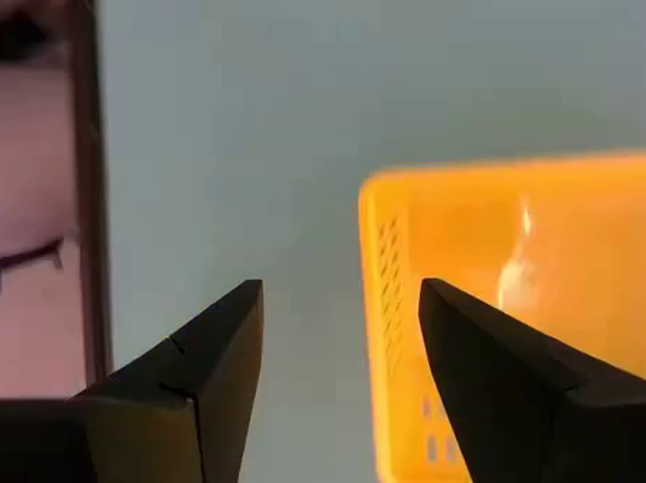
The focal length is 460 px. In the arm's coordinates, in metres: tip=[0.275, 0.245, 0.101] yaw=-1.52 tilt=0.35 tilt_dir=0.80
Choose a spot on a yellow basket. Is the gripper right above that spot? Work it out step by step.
Yellow basket: pixel (605, 245)
Where the gripper would land: (377, 262)
Offset right in the image ≈ 0.089 m
Offset up in the image ≈ 0.003 m
Image right, in the arm's axes = (cos(yaw), sin(yaw)) = (cos(-1.52), sin(-1.52)) = (0.051, -0.999)
Image up, in the arm's axes = (-sin(yaw), cos(yaw)) = (0.999, 0.051)
Move = offset right × image right + offset up × image up = 0.089 × (0.051, -0.999) + 0.003 × (0.999, 0.051) = (0.008, -0.089) m
New position = tip + move = (0.275, 0.245) + (0.008, -0.089) = (0.283, 0.156) m
Distance to move = √(0.008² + (-0.089)²) = 0.089 m
Lined up (within 0.02 m)? 0.089 ≥ 0.02, so no
